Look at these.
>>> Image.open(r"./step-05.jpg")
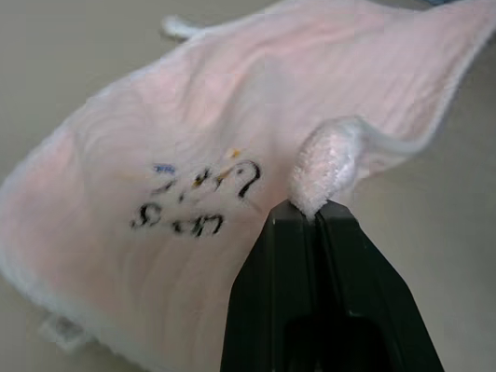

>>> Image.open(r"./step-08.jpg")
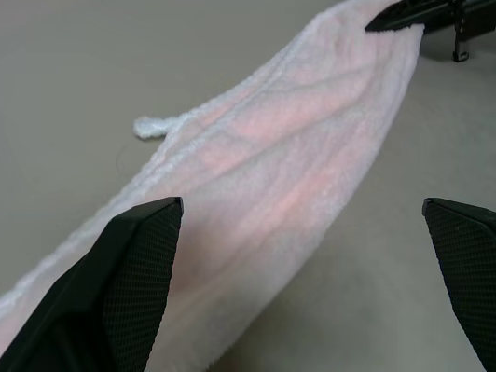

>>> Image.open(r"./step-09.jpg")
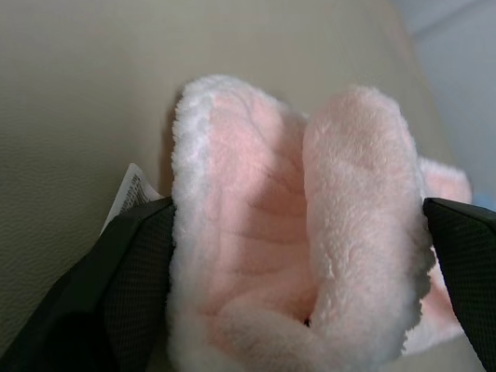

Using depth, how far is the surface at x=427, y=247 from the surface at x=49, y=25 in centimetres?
11.2
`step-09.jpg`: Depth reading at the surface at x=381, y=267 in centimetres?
8.0
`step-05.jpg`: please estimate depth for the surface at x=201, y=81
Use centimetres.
21.8
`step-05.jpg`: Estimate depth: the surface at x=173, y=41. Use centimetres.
27.6
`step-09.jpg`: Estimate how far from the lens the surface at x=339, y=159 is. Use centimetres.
9.7
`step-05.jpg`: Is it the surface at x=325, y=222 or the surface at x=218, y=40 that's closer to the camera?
surface at x=325, y=222
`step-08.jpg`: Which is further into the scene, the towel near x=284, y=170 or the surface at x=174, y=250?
towel near x=284, y=170
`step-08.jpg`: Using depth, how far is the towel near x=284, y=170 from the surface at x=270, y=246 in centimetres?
4.2
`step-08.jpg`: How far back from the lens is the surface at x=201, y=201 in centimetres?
18.1
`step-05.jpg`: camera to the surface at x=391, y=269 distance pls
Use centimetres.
6.6
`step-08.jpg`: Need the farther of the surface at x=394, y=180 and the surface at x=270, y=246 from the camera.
surface at x=394, y=180
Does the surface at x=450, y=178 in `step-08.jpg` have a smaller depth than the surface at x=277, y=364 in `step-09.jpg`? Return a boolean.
false
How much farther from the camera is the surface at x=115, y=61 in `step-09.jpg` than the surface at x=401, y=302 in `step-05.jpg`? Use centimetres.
4.5
